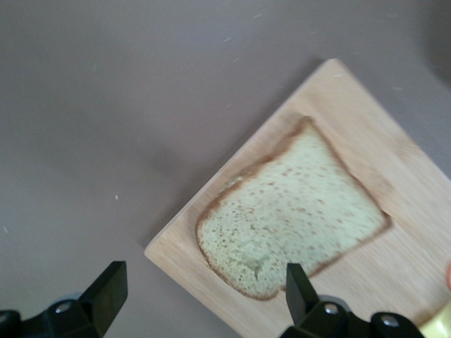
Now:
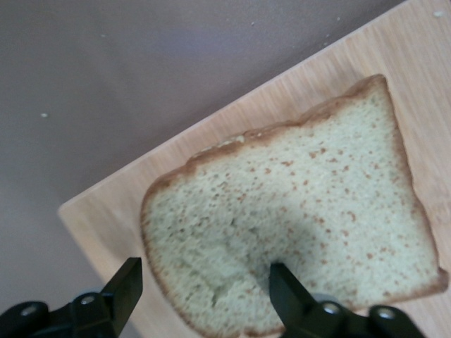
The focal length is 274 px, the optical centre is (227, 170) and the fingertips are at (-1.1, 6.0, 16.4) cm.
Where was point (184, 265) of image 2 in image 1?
[231, 260]
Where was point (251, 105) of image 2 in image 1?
[240, 156]
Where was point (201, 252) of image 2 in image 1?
[239, 249]
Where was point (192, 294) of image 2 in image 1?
[242, 276]
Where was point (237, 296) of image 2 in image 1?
[268, 269]
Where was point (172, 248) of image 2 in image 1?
[221, 253]
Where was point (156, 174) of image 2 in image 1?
[197, 214]
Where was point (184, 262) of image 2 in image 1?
[231, 258]
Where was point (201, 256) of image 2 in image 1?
[240, 252]
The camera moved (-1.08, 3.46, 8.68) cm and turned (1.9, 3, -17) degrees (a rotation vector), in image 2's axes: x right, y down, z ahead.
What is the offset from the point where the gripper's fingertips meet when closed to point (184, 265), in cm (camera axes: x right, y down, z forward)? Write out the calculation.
Match in image 1: (231, 260)
Lens distortion: small
With the camera's turn undone = (231, 260) rotated by (-1.9, -3, 17) degrees = (189, 265)
Parallax in x = 189 - 184 = 5 px, too small to triangulate
Depth by eye ≈ 14.7 cm
Right of the camera = (x - centre x) · depth / focal length = (184 - 227) · 14.7 / 274 = -2.3 cm
Down from the camera = (y - centre y) · depth / focal length = (265 - 170) · 14.7 / 274 = 5.1 cm
From the fingertips = (right, down, depth) - fingertips = (-2.3, 5.1, 14.7) - (-1.1, 6.0, 16.4) = (-1.2, -0.9, -1.7) cm
Between the fingers? maybe
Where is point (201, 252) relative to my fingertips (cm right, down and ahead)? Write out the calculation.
Match in image 1: (239, 249)
Lens distortion: small
With the camera's turn undone = (239, 249) rotated by (-1.9, -3, 17) degrees = (200, 257)
Parallax in y = 257 - 252 = 5 px, too small to triangulate
Depth by eye ≈ 14.4 cm
Right of the camera = (x - centre x) · depth / focal length = (201 - 227) · 14.4 / 274 = -1.4 cm
Down from the camera = (y - centre y) · depth / focal length = (252 - 170) · 14.4 / 274 = 4.3 cm
From the fingertips = (right, down, depth) - fingertips = (-1.4, 4.3, 14.4) - (-1.1, 6.0, 16.4) = (-0.3, -1.7, -2.0) cm
Between the fingers? no
